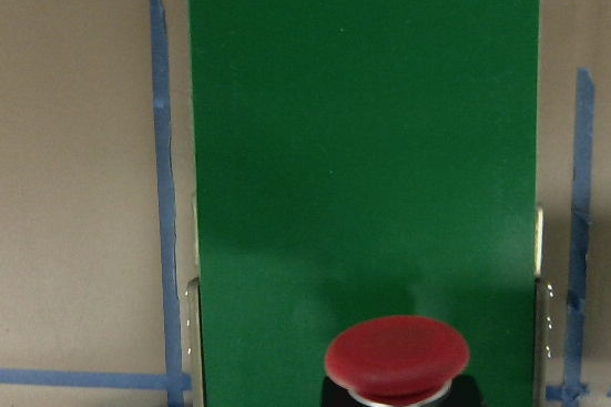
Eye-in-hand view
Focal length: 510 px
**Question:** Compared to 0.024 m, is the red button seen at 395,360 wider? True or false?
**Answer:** True.

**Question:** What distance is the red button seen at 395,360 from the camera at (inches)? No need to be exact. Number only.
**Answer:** 6

